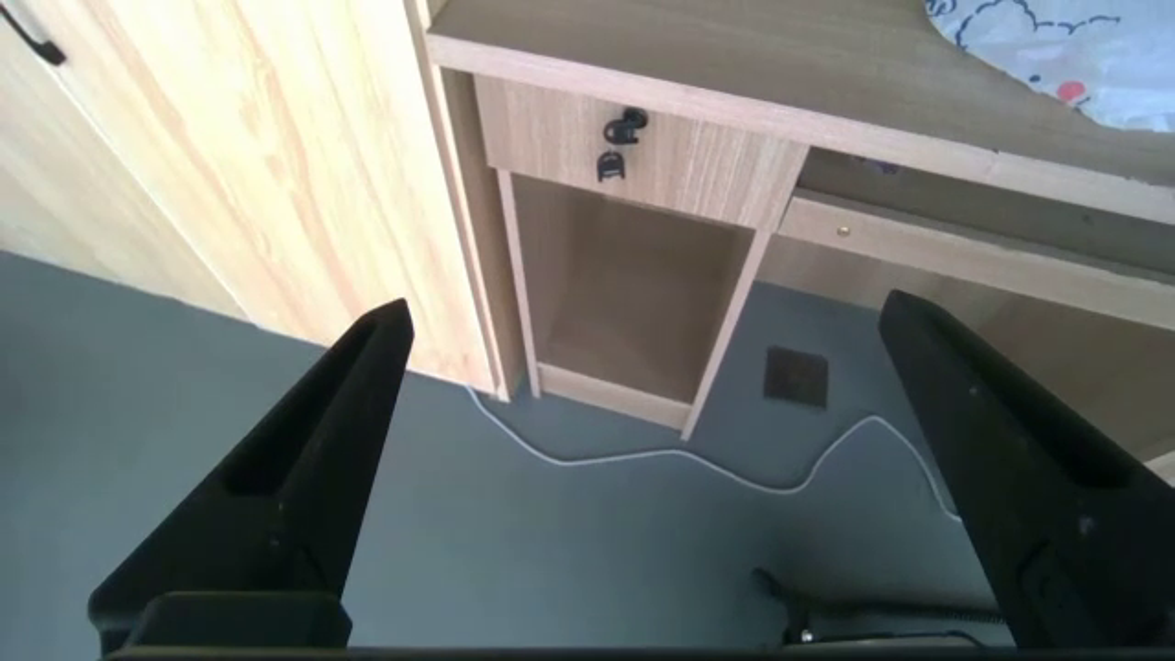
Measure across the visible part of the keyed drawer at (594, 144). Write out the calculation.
Real size ≈ 29.7 cm
Opposite edges: (481, 119), (790, 189)
Apparent size = √((790 - 481)² + (189 - 119)²) = 317 px
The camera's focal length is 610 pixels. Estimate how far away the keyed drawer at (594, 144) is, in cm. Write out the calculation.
Depth = focal length · real size / apparent size = 610 · 29.7 / 317 = 57.2 cm
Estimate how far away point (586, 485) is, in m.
1.07
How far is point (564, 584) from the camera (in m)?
0.99
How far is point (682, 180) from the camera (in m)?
0.57
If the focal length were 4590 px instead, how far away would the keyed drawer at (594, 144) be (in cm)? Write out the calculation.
Depth = focal length · real size / apparent size = 4590 · 29.7 / 317 = 430.0 cm
